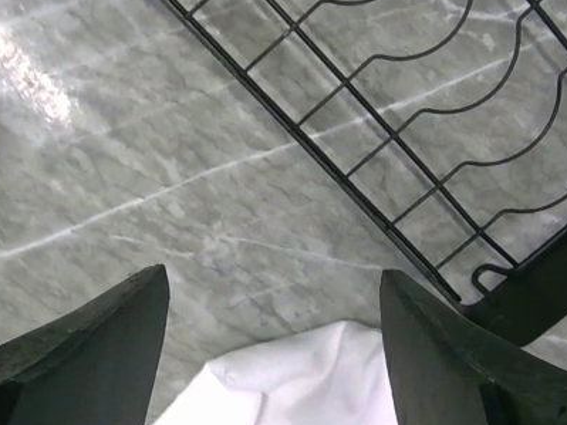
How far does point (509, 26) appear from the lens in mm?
286

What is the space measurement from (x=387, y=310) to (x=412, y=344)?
0.029m

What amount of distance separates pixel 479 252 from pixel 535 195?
0.044 meters

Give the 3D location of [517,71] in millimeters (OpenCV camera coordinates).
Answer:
(124, -74, 293)

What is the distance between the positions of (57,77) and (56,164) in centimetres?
4.5

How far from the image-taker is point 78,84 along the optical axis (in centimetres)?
28.4

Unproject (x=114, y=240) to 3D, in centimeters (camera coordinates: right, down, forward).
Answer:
(-9.2, 1.6, 30.6)

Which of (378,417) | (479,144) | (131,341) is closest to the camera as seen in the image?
(131,341)

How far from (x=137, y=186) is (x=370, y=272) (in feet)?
0.450

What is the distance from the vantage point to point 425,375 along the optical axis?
0.319ft

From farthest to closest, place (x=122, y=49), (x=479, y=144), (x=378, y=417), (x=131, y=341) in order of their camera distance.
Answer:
(x=378, y=417), (x=479, y=144), (x=122, y=49), (x=131, y=341)

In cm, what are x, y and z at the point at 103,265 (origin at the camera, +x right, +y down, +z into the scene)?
(-9.9, 2.9, 30.9)

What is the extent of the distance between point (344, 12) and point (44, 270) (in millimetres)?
212

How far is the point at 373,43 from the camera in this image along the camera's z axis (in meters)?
0.285

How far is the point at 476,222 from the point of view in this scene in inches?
12.33

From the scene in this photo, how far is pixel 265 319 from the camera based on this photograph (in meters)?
0.322

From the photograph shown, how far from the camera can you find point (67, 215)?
301 mm

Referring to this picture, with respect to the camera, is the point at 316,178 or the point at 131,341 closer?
the point at 131,341

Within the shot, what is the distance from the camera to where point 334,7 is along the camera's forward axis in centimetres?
28.0

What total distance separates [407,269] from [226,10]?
171 millimetres

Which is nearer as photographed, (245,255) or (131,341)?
(131,341)

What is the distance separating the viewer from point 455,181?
30.6 cm
